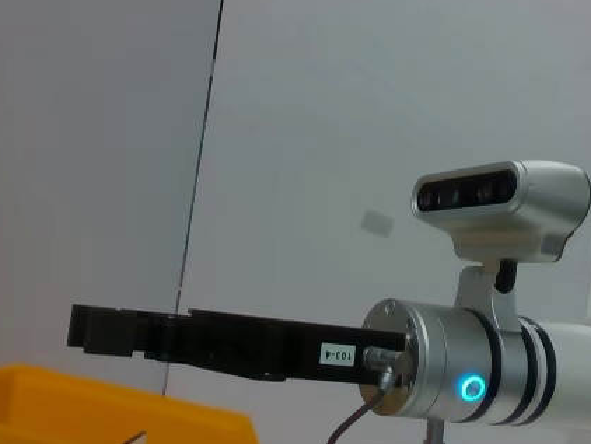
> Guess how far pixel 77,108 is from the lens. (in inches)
26.4 in
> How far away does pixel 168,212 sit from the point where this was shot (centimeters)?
83.4 cm
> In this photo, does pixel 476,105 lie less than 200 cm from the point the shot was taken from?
yes
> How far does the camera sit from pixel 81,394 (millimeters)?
579 mm
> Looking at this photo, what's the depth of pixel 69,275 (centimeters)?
69.1 cm
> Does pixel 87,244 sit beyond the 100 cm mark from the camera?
no
